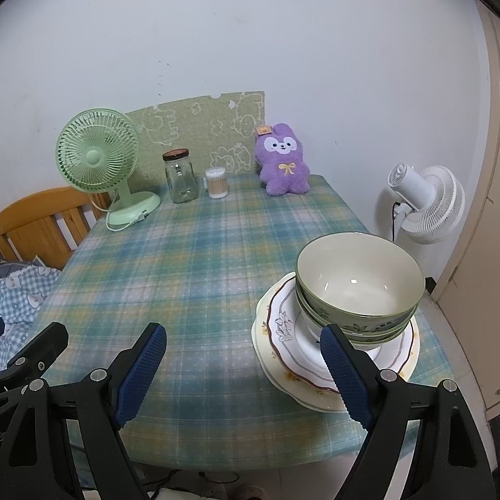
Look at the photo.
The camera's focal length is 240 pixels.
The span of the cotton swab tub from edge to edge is 2.5 inches.
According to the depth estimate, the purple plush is 22.6 inches from the camera.
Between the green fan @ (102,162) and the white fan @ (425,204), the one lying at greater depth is the white fan.
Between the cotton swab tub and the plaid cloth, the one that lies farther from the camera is the cotton swab tub.
